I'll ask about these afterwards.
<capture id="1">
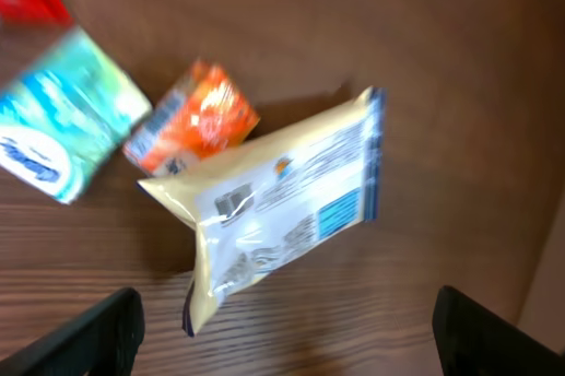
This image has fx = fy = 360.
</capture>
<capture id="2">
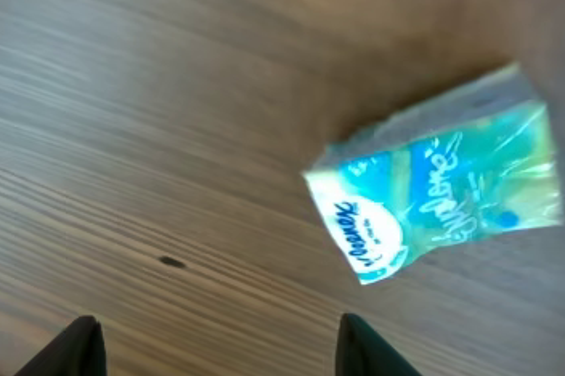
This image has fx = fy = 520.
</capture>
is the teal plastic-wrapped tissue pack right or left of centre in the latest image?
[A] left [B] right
B
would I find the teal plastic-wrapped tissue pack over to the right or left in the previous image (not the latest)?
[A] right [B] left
B
